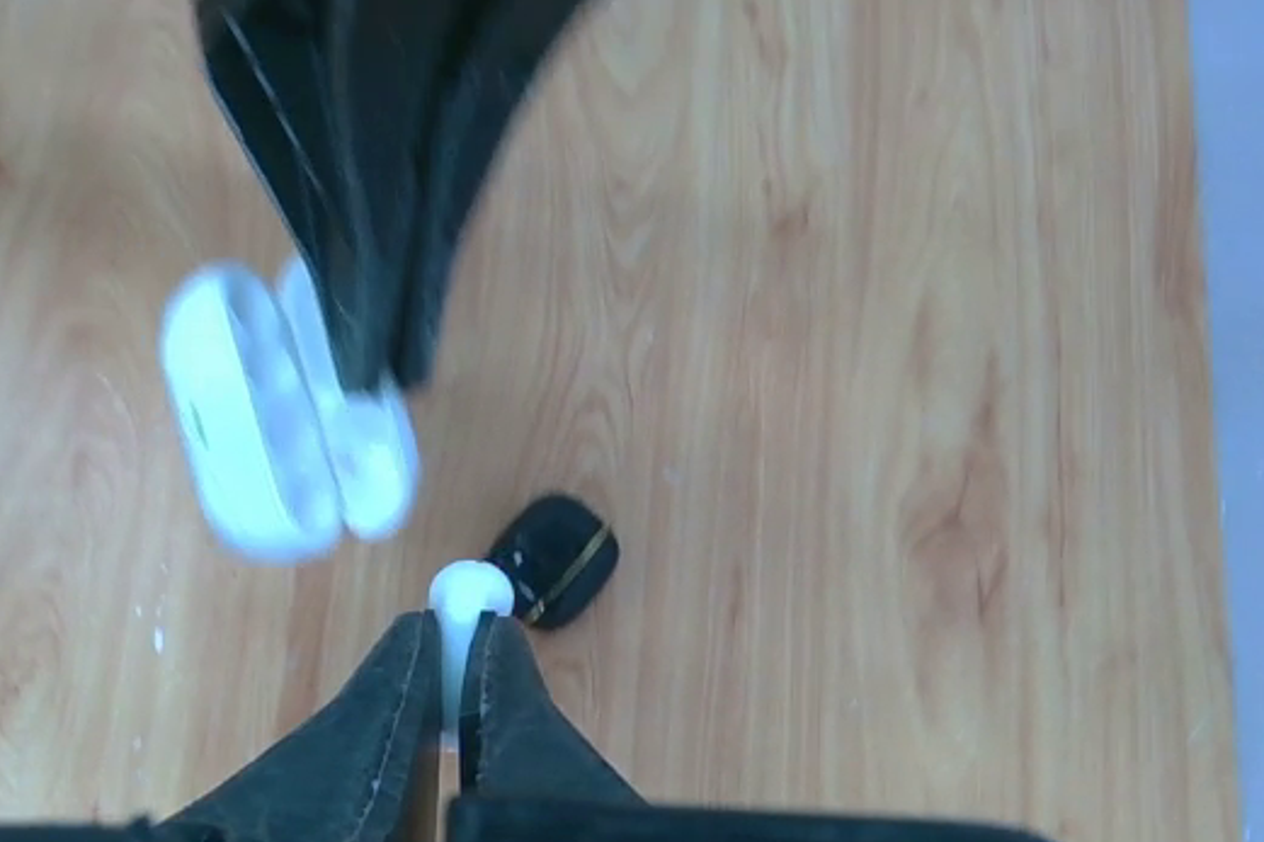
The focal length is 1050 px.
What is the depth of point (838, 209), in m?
0.501
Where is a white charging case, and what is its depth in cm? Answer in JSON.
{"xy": [299, 445], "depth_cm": 23.0}
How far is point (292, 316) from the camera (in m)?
0.233
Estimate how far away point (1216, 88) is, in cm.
56.4
